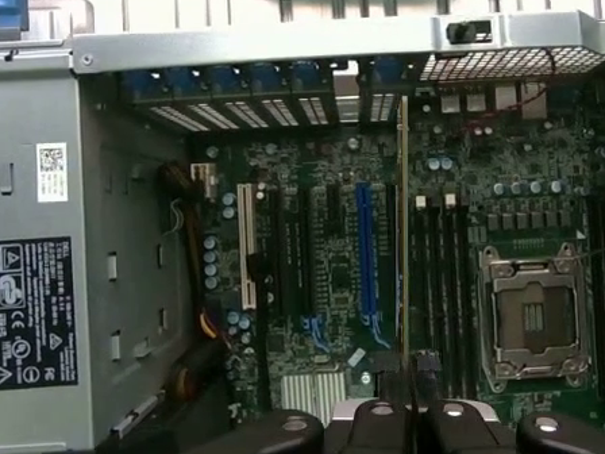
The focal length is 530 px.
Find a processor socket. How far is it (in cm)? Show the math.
Location: (532, 299)
Opposite edges: (529, 259), (537, 377)
Size in the image = sqrt((537 - 529)^2 + (377 - 259)^2) = 118 px
Actual size: about 8.2 cm
Depth = focal length * actual size / size in the image = 530 * 8.2 / 118 = 36.8 cm
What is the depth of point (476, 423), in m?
0.10
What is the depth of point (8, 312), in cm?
22.8
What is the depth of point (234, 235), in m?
0.37
